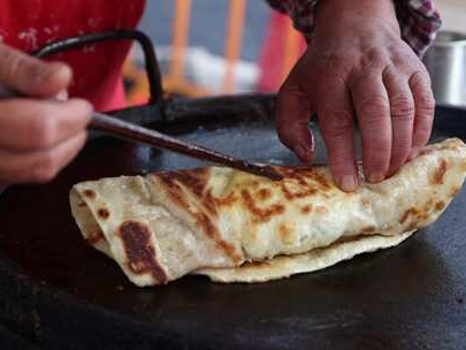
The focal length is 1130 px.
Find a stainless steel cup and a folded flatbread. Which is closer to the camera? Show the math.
Stainless steel cup: pixel (450, 67), depth ≈ 116.1 cm
Folded flatbread: pixel (260, 218), depth ≈ 78.3 cm
Compare the depths: 78.3 < 116.1
Closer to the camera: folded flatbread
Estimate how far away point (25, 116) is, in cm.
58.2
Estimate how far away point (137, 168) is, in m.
0.925
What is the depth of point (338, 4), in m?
0.918
